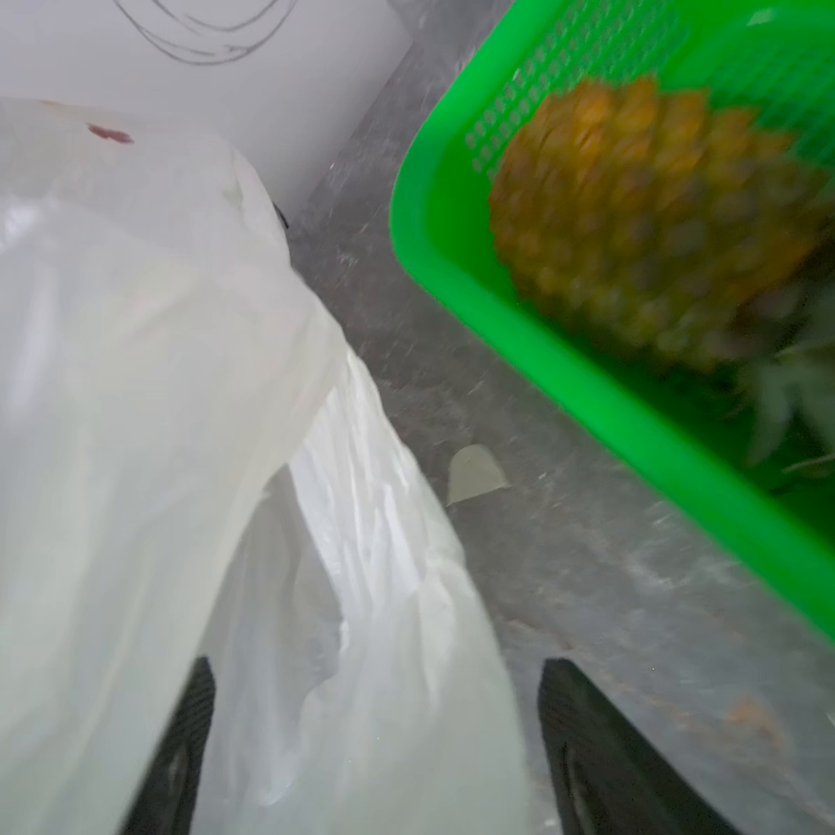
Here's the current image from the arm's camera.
Q: I'm trying to figure out the layout here. Is the pineapple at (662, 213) on the left or the right of the green basket at (801, 59) in the photo?
A. left
B. right
A: A
Q: For moving the pineapple to the green basket at (801, 59), state the direction in the image: up or down.
A. up
B. down
A: A
